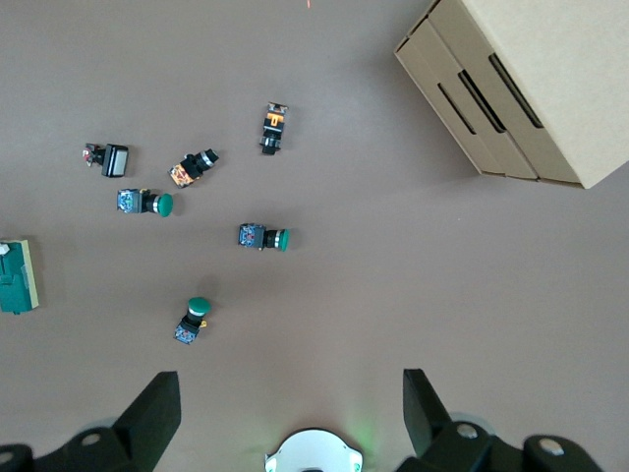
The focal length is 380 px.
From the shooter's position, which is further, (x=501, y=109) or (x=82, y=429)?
(x=82, y=429)

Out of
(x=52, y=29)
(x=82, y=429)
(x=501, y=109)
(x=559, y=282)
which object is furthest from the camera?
(x=82, y=429)

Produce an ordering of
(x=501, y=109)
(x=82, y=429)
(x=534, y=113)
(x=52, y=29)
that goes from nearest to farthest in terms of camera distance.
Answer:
1. (x=534, y=113)
2. (x=501, y=109)
3. (x=52, y=29)
4. (x=82, y=429)

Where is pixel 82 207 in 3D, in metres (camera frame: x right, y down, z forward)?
(-0.390, -0.049, 0.627)

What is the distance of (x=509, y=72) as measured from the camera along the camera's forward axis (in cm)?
35.5

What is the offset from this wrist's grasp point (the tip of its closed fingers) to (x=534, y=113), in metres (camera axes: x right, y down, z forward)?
(0.222, -0.180, 0.202)

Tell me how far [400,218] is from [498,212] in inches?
6.57

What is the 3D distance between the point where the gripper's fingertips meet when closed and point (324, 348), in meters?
0.547

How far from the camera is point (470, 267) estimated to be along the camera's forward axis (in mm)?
660

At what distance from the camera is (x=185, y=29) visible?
1.866 feet

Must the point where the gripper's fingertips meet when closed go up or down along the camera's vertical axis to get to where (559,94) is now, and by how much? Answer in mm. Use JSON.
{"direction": "up", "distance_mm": 195}

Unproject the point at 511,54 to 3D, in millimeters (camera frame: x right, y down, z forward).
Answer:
(181, -170, 350)

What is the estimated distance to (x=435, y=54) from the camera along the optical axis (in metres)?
0.463

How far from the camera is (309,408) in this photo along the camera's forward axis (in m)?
0.718

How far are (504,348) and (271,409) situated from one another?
1.472ft

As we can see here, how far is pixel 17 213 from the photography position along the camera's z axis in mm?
627

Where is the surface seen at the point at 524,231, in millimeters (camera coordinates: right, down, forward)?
(355, -10, 647)

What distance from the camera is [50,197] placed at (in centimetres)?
62.2

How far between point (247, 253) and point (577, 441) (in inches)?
29.11

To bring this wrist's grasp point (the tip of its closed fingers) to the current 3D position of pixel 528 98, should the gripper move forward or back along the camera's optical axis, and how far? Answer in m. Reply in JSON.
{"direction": "forward", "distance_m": 0.197}

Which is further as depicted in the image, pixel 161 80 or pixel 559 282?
pixel 559 282

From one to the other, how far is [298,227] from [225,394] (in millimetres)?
348

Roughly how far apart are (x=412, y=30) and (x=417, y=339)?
1.635 ft

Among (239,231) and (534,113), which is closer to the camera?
(534,113)

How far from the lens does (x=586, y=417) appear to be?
73.1 centimetres

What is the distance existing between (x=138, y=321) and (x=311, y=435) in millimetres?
385

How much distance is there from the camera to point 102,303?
26.20 inches
